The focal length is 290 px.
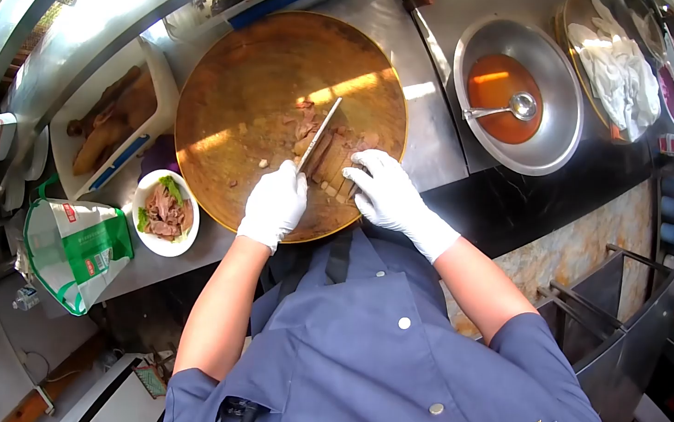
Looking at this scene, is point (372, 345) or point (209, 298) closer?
point (372, 345)

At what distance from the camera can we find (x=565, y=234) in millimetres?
1413

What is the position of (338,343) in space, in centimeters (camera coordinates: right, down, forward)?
(0.1, 14.1, 28.1)

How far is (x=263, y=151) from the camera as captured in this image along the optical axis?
0.531 metres

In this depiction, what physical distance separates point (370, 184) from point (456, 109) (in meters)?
0.308

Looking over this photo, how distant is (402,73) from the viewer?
1.888 ft

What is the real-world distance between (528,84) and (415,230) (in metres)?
0.507

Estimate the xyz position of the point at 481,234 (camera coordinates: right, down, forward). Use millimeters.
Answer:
(792, 123, 1416)

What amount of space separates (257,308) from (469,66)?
711 millimetres

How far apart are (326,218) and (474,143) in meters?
0.385

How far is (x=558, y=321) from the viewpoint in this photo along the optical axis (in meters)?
1.303

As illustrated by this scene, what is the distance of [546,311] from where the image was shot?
1.311m

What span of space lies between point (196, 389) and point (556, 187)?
1843mm

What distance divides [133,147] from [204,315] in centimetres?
41.7

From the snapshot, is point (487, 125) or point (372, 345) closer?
point (372, 345)

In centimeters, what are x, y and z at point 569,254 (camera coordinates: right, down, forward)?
(155.9, 26.8, 142.6)

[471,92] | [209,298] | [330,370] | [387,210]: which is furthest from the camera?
[471,92]

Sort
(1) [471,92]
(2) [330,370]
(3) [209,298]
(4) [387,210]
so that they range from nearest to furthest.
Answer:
(2) [330,370] < (3) [209,298] < (4) [387,210] < (1) [471,92]

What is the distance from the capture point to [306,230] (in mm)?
549

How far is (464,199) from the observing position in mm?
1409

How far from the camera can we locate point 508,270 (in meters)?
1.409

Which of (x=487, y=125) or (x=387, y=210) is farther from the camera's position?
(x=487, y=125)

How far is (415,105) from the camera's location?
586mm
